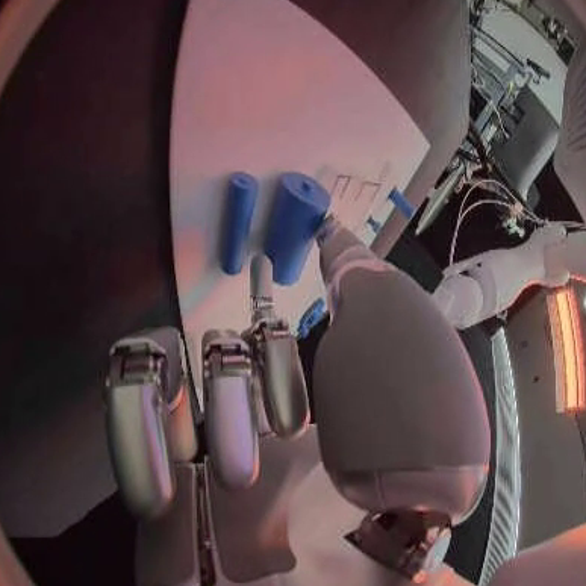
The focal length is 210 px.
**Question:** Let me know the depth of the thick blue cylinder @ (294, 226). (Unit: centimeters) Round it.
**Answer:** I'd say 12 centimeters.

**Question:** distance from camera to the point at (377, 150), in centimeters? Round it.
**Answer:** The point at (377, 150) sits about 18 centimeters away.

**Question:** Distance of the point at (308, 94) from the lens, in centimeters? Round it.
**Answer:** Approximately 9 centimeters.

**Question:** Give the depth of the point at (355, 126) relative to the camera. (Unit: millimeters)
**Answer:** Depth: 134 millimeters.

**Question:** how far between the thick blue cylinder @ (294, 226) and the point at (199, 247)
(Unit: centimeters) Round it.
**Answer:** It comes to 6 centimeters.

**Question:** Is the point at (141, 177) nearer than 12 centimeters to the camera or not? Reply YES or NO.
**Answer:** YES

